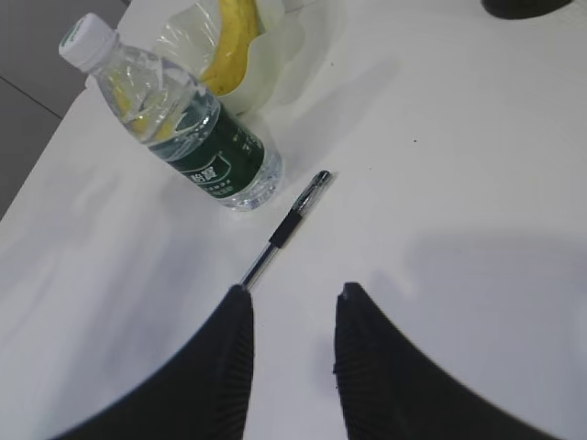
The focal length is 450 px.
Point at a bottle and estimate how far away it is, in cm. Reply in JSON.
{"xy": [193, 128], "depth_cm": 30.5}
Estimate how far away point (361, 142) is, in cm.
34.5
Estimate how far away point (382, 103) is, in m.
0.354
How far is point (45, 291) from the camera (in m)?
0.513
